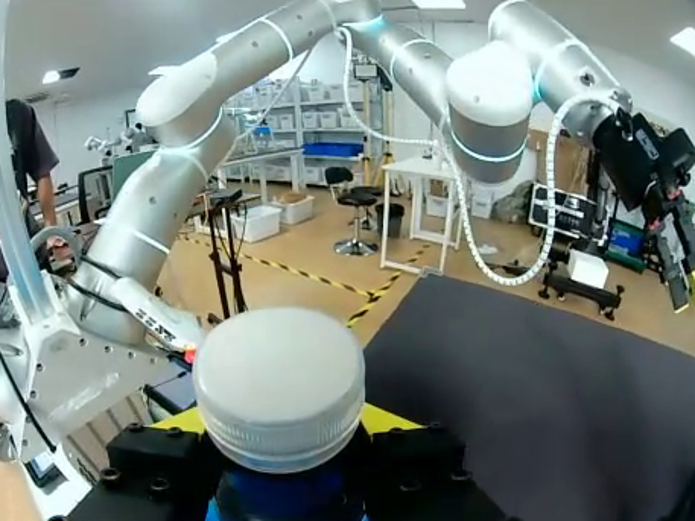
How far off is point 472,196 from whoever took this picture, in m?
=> about 3.68 m
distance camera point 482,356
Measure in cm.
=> about 38 cm
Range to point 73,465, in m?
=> about 0.23 m
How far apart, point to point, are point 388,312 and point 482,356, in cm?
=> about 145 cm
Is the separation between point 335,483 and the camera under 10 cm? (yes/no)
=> yes
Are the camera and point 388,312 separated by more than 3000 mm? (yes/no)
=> no
